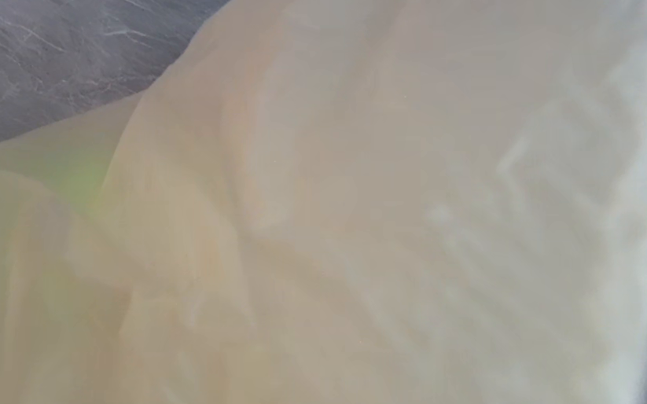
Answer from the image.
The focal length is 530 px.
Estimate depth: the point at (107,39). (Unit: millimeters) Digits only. 292
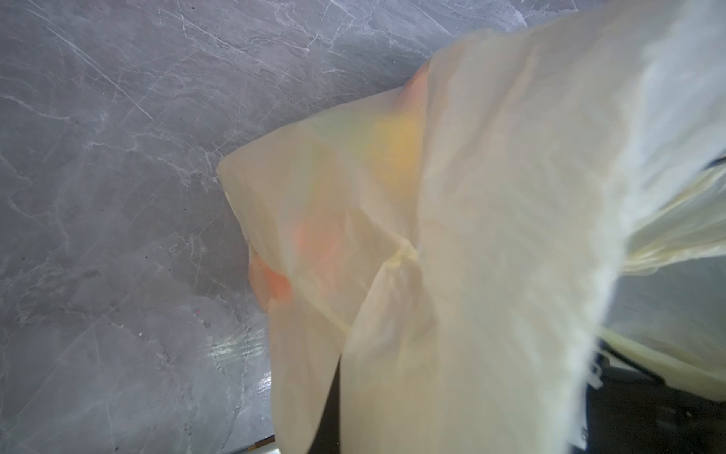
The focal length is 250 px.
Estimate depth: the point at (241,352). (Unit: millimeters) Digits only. 237
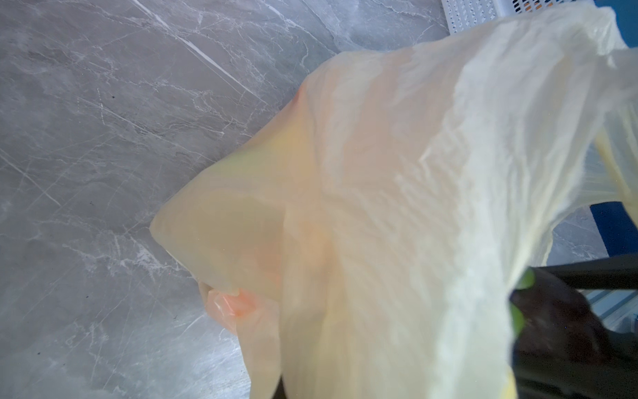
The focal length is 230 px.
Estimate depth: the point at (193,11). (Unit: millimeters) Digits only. 299
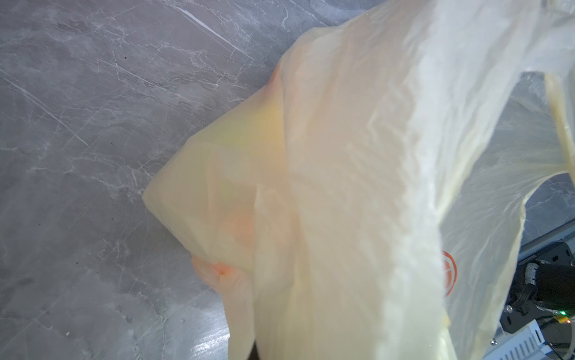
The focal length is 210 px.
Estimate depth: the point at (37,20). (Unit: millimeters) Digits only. 255
